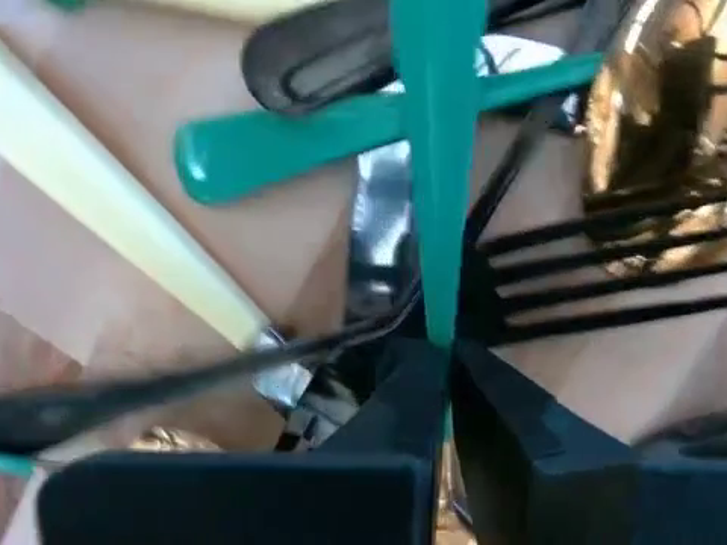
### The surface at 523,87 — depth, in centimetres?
10.8

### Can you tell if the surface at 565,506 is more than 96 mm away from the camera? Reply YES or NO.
NO

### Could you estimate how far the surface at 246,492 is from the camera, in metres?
0.035

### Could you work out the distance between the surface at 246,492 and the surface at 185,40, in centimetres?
13.0

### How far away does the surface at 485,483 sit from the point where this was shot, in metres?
0.074

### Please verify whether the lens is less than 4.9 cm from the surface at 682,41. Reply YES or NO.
NO

